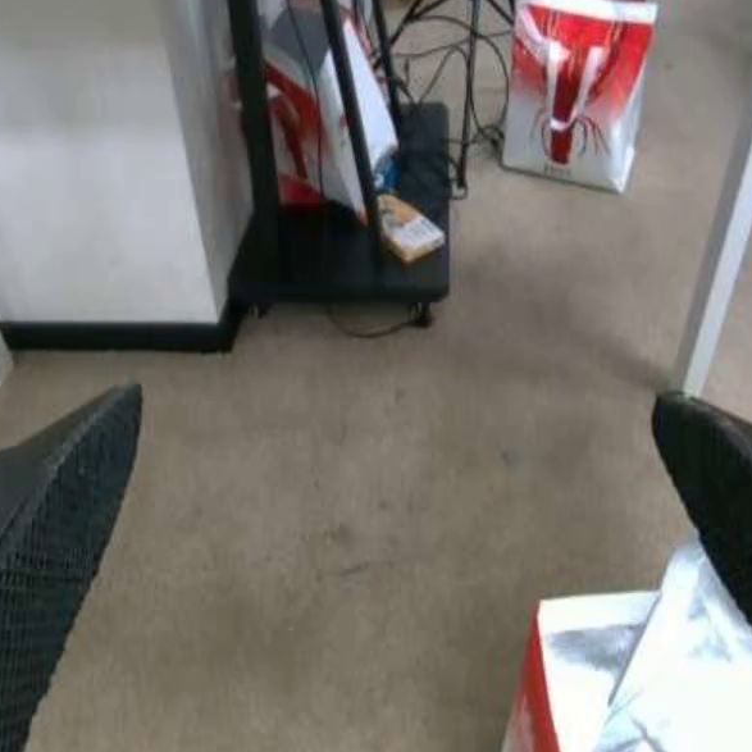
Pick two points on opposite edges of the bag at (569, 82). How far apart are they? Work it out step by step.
Physical span ~ 27.3 cm
Edge pixels: (513, 74), (641, 94)
Span in the image = sqrt((641 - 513)**2 + (94 - 74)**2) = 130 px
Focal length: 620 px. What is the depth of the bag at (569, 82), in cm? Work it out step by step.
Depth = focal length * physical span / span in the image = 620 * 27.3 / 130 = 130.2 cm
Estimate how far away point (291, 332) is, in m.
1.184
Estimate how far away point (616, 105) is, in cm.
132.7
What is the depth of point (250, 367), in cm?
112.9
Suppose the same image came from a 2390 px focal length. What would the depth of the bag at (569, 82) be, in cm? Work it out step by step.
Depth = focal length * physical span / span in the image = 2390 * 27.3 / 130 = 501.9 cm
